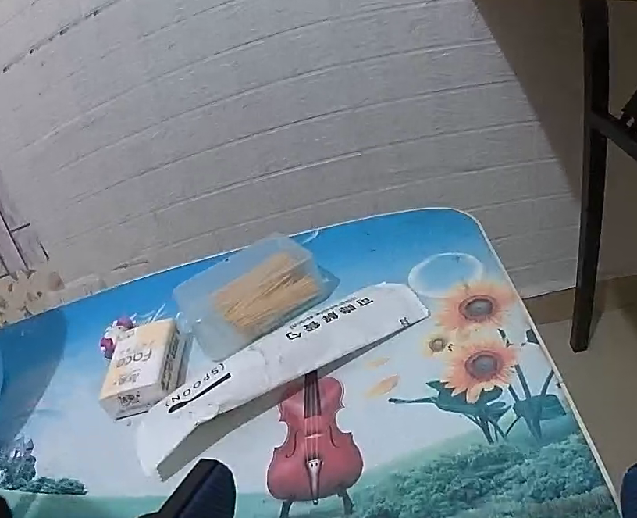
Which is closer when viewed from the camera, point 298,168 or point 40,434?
point 40,434

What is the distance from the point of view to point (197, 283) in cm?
32.9

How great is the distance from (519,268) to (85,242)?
89.3cm

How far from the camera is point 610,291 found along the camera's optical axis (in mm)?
906

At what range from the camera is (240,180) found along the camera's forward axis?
836 millimetres

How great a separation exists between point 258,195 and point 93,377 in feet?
1.86

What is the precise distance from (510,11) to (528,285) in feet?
1.82

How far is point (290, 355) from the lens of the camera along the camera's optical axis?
0.825 feet

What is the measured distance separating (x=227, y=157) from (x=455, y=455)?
712 millimetres

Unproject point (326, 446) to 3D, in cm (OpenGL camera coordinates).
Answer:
(0.2, -8.8, -21.3)

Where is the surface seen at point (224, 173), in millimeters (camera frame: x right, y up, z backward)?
(-169, 152, -827)

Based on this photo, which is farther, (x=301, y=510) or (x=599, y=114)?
(x=599, y=114)

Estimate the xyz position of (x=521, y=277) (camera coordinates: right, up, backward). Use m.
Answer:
(0.409, -0.033, -0.908)

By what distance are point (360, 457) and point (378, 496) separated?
0.078ft

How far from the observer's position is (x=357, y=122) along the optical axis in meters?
0.77

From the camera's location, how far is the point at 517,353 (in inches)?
8.92

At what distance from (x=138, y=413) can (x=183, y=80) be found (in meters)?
0.62

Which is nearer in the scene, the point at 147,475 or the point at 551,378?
the point at 551,378

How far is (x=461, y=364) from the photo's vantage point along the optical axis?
23.2cm

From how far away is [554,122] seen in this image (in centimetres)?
73.1

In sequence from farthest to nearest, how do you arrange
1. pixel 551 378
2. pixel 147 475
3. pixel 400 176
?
pixel 400 176, pixel 147 475, pixel 551 378

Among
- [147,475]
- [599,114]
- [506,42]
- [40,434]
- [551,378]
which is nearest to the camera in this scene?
[551,378]

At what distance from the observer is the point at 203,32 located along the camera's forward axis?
694 mm
